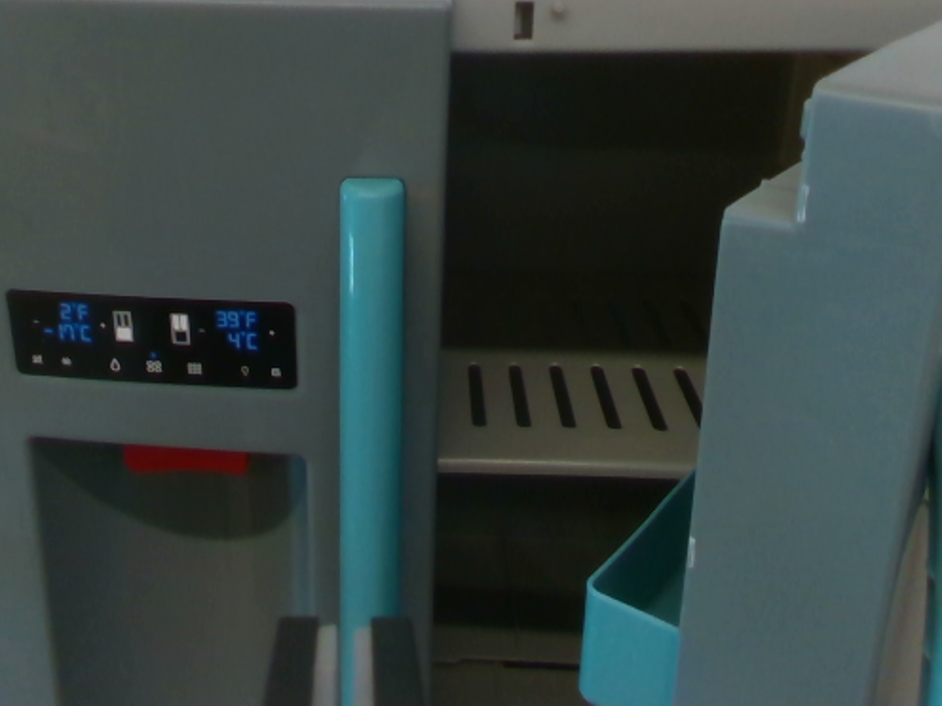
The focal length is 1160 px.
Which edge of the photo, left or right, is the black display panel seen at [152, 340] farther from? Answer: right
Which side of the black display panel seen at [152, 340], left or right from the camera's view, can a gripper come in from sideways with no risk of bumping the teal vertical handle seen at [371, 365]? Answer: left
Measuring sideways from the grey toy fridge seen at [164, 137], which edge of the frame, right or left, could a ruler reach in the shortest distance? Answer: left
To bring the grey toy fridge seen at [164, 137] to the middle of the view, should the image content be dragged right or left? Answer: right
